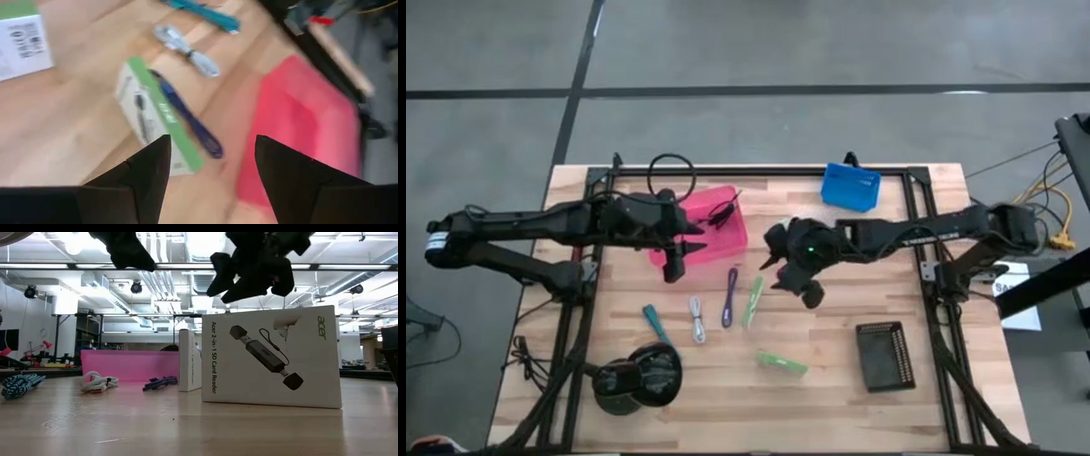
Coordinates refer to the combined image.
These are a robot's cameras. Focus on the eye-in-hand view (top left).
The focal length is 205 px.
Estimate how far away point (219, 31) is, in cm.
37.1
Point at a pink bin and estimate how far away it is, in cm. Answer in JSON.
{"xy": [305, 118], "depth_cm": 42.0}
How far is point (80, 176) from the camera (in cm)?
20.4
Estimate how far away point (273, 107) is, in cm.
38.2
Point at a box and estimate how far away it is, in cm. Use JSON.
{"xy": [155, 115], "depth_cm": 17.9}
